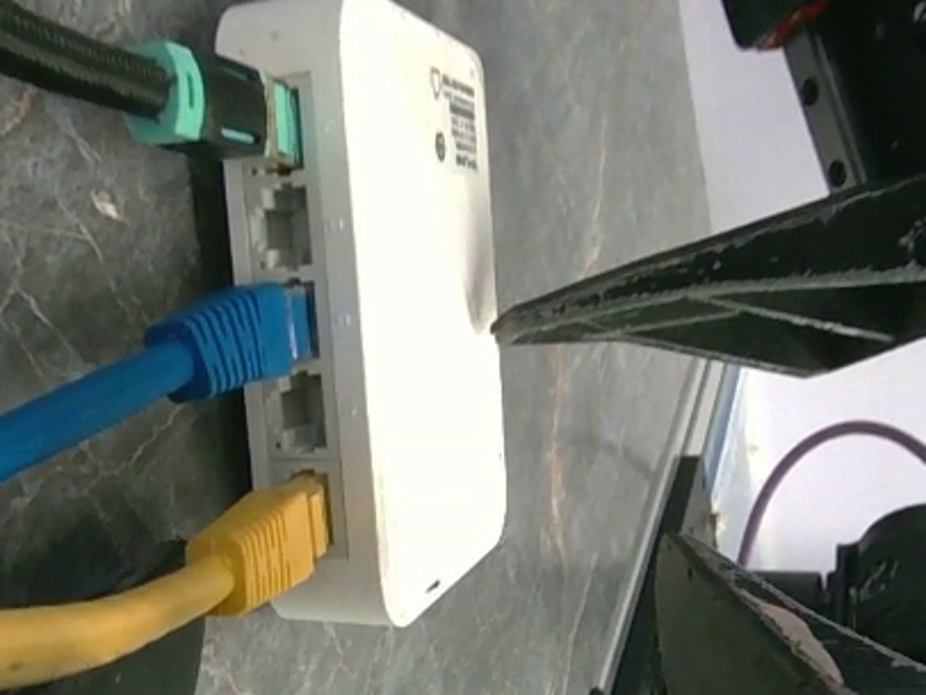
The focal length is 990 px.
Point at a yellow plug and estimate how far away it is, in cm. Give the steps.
Location: (263, 538)
Edge pixels: (244, 499), (289, 589)
Apparent span = √((289 − 244)² + (589 − 499)²) = 101 px
Actual span ≈ 1.4 cm
Distance from the camera = focal length × actual span ÷ apparent span = 990 × 1.4 ÷ 101 = 13.7 cm
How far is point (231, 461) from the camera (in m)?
0.168
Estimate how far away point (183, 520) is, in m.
0.157
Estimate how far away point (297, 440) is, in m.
0.160
